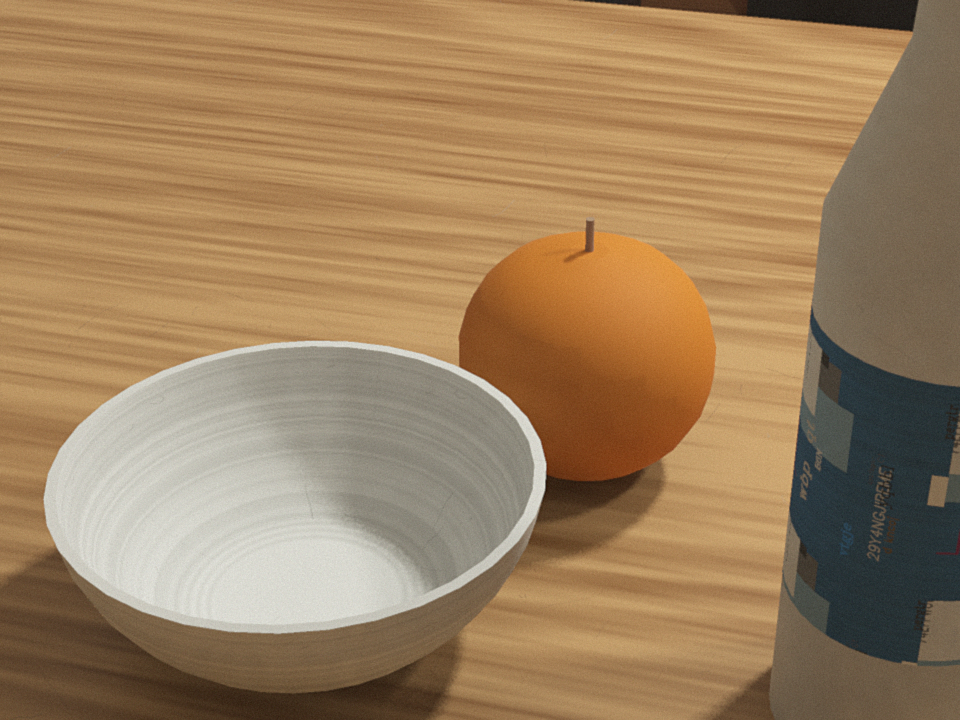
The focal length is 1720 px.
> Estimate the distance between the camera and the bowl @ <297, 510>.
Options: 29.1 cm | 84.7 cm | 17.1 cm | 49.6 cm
49.6 cm
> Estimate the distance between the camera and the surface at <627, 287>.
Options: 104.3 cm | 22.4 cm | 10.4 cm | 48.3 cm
48.3 cm
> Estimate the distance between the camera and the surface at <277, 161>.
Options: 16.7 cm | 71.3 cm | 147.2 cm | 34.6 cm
71.3 cm
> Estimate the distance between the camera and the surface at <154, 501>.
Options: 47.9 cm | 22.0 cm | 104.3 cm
47.9 cm
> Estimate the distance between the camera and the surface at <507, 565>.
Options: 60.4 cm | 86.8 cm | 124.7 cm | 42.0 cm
42.0 cm
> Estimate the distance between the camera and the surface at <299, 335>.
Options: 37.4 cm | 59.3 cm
59.3 cm
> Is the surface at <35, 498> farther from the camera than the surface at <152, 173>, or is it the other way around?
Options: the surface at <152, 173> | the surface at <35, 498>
the surface at <152, 173>
